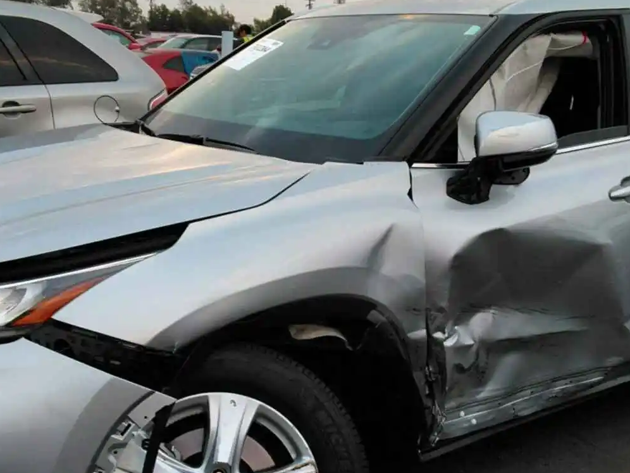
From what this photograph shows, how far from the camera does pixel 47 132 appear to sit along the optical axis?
3.42 metres

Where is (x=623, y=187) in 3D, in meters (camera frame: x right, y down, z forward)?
(1.11, -0.17, 3.27)

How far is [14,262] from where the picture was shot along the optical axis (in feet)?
6.96

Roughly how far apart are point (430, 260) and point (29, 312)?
1.17 metres

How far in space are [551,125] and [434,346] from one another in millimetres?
757

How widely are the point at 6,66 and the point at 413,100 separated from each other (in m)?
3.80

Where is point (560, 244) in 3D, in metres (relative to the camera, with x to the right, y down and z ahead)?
(0.82, 0.03, 3.06)

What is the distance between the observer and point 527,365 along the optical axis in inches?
121

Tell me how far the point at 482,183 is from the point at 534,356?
68cm

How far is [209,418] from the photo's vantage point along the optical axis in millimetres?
2238

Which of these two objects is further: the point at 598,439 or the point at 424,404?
the point at 598,439

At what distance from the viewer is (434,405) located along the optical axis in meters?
2.81

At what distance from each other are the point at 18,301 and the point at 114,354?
0.81 feet

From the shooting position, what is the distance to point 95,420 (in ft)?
6.73

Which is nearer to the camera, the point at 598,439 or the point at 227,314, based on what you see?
the point at 227,314

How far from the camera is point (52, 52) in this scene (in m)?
6.13

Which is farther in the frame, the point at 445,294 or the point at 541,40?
the point at 541,40

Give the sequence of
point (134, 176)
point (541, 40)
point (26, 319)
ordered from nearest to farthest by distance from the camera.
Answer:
point (26, 319) < point (134, 176) < point (541, 40)

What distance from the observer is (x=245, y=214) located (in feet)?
7.83

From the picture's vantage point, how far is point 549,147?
278cm

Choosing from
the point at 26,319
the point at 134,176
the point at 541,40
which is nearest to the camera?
the point at 26,319

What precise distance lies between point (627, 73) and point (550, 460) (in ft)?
5.04

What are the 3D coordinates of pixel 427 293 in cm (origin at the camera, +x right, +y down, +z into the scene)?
(34, 17, 271)
